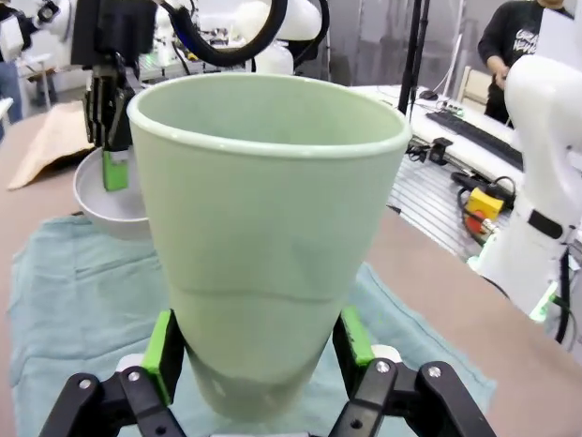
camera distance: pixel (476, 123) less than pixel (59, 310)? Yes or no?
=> no
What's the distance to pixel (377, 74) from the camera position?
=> Pixel (377, 74) sits about 3.68 metres away.
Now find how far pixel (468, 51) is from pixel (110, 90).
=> That's roughly 3.22 metres.
